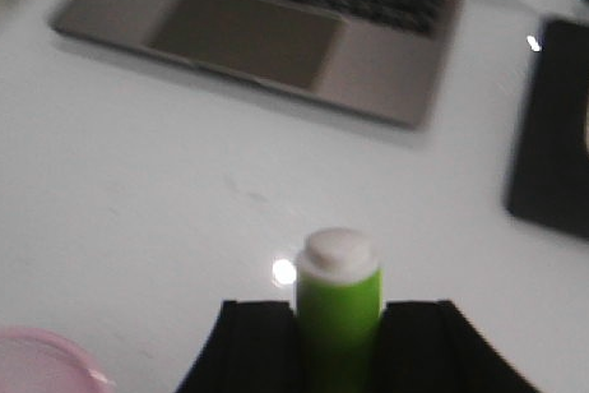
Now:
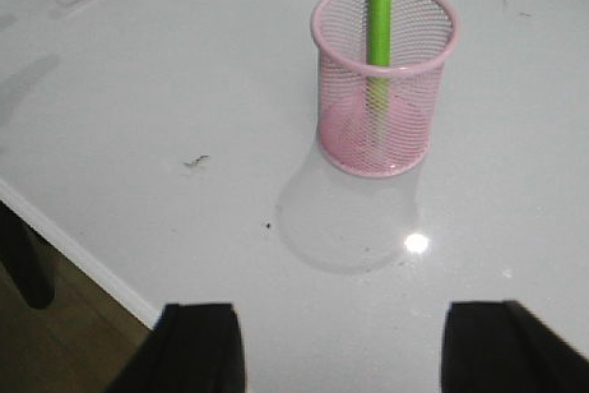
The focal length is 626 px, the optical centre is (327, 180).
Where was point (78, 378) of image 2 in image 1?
out of view
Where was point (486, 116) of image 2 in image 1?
out of view
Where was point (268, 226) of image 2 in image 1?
out of view
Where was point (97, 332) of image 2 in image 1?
out of view
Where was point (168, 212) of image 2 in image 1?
out of view
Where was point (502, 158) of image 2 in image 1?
out of view
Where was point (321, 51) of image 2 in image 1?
out of view
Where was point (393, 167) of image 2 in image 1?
out of view
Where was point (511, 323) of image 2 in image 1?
on the gripper
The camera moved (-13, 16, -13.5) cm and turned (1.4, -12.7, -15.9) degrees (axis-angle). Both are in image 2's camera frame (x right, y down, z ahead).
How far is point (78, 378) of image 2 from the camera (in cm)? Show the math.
Same point in image 1: out of view, so can't triangulate
Depth ≈ 115.5 cm
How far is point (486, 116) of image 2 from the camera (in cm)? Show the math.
Same point in image 1: out of view, so can't triangulate
Depth ≈ 46.9 cm
